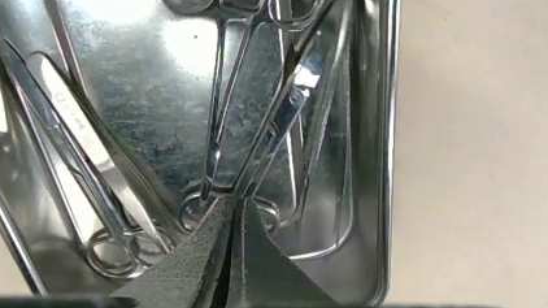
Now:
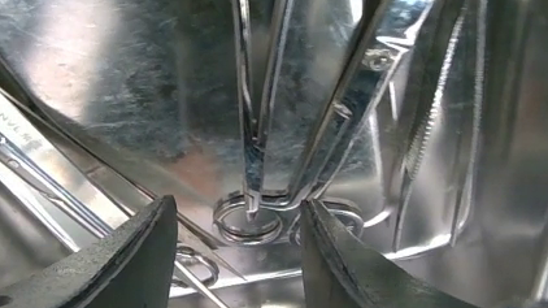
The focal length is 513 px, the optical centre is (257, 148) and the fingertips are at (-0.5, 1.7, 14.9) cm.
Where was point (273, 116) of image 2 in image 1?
[228, 127]
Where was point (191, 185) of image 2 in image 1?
[172, 173]
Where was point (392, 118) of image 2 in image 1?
[300, 139]
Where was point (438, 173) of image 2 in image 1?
[330, 184]
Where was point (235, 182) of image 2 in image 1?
[199, 174]
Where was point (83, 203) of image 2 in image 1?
[99, 178]
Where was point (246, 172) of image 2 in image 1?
[207, 166]
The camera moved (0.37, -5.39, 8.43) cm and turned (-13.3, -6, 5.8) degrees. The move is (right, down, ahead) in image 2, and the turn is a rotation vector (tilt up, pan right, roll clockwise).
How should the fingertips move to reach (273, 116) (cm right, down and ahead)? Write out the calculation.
Match in image 1: (228, 127)
Lens distortion: small
Corrected for the turn = (228, 127) rotated by (13.3, 6, -5.8) degrees = (274, 5)
Disparity in y = 5 - 116 = -111 px
Pixels from centre = 5 - 148 = -143 px
Depth = (focal length · move down - pixels from centre · move ahead) / disparity = (513 · (-5.39) - (-143) · 8.43) / (-111) = (-2765.07 - (-1205.49)) / (-111) = -1559.58 / (-111) = 14.1 cm
Right of the camera = (x - centre x) · depth / focal length = (273 - 257) · 14.1 / 513 = 0.4 cm
Down from the camera = (y - centre y) · depth / focal length = (116 - 148) · 14.1 / 513 = -0.9 cm
Offset = (right, down, depth) - fingertips = (0.4, -0.9, 14.1) - (-0.5, 1.7, 14.9) = (0.9, -2.6, -0.8) cm
Would closing now pinch that exact spot? no
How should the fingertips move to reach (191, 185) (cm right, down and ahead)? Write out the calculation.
Match in image 1: (172, 173)
Lens distortion: small
Corrected for the turn = (172, 173) rotated by (13.3, 6, -5.8) degrees = (223, 59)
Disparity in y = 59 - 185 = -126 px
Pixels from centre = 59 - 148 = -89 px
Depth = (focal length · move down - pixels from centre · move ahead) / disparity = (513 · (-5.39) - (-89) · 8.43) / (-126) = (-2765.07 - (-750.27)) / (-126) = -2014.8 / (-126) = 16.0 cm
Right of the camera = (x - centre x) · depth / focal length = (191 - 257) · 16.0 / 513 = -2.1 cm
Down from the camera = (y - centre y) · depth / focal length = (185 - 148) · 16.0 / 513 = 1.2 cm
Offset = (right, down, depth) - fingertips = (-2.1, 1.2, 16.0) - (-0.5, 1.7, 14.9) = (-1.6, -0.5, 1.1) cm
Would closing now pinch that exact spot? maybe
